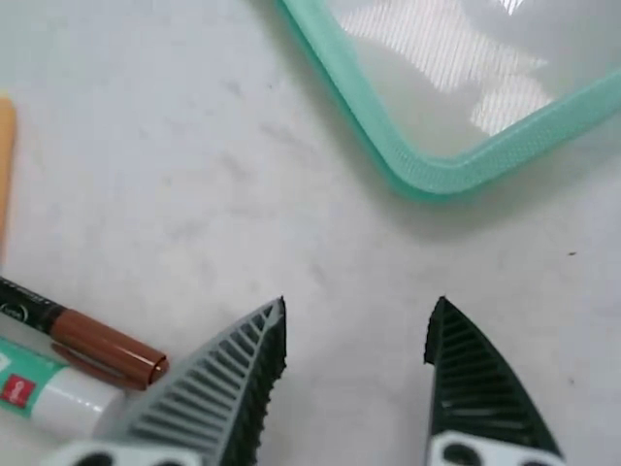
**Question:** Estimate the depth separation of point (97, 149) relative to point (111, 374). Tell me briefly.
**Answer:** The range offset of point (97, 149) beyond point (111, 374) is 3.2 cm.

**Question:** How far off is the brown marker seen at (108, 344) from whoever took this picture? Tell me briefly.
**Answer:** The camera sees the brown marker seen at (108, 344) at a depth of 15.1 cm.

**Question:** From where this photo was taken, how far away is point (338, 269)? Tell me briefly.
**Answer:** Point (338, 269) appears at a camera distance of 15.7 cm.

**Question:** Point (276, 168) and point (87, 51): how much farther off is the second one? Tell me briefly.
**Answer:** Taking point (276, 168) as the reference, point (87, 51) is farther away by 2.5 cm.

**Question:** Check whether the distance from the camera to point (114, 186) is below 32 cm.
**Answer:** Yes

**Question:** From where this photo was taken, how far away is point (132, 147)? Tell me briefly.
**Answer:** The camera sees point (132, 147) at a depth of 18.1 cm.

